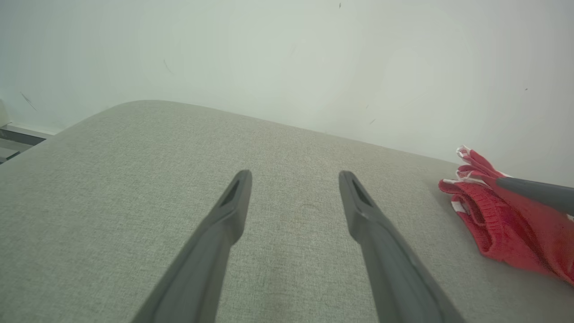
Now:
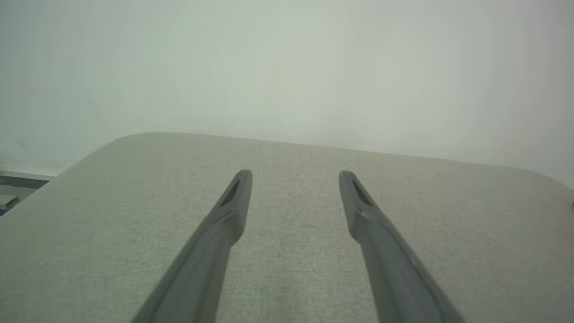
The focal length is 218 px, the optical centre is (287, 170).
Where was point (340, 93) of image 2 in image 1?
[352, 84]
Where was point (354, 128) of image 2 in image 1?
[362, 121]
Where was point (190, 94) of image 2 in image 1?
[201, 67]
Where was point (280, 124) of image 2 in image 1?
[288, 108]
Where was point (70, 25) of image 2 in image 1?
out of view
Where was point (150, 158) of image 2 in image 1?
[155, 123]
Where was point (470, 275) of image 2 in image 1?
[465, 271]
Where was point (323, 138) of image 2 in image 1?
[329, 128]
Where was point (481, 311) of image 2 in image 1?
[473, 306]
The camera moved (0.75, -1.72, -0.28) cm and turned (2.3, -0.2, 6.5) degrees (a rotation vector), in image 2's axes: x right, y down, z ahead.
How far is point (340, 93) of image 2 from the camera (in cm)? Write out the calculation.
In image 1: (352, 84)
Lens distortion: small
Corrected for the turn = (352, 84) rotated by (-2.3, 0.2, -6.5) degrees = (342, 87)
Disparity in y = 87 - 93 = -6 px, too small to triangulate
Depth by eye ≈ 60.0 cm
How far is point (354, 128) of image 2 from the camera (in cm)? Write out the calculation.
In image 1: (362, 121)
Lens distortion: small
Corrected for the turn = (362, 121) rotated by (-2.3, 0.2, -6.5) degrees = (357, 122)
Disparity in y = 122 - 128 = -6 px, too small to triangulate
Depth by eye ≈ 65.1 cm
